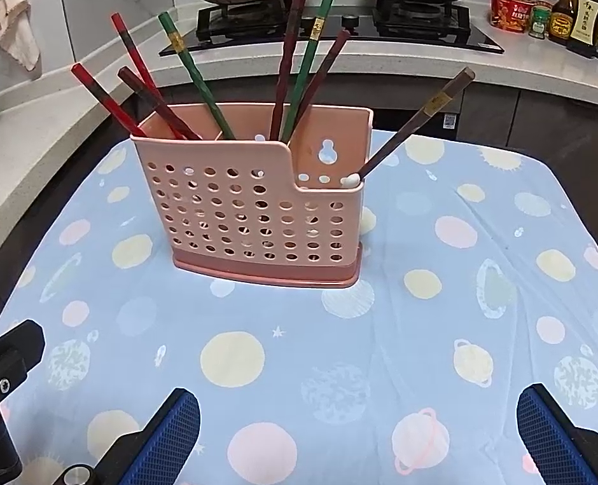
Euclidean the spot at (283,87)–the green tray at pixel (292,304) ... Not found.
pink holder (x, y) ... (256,212)
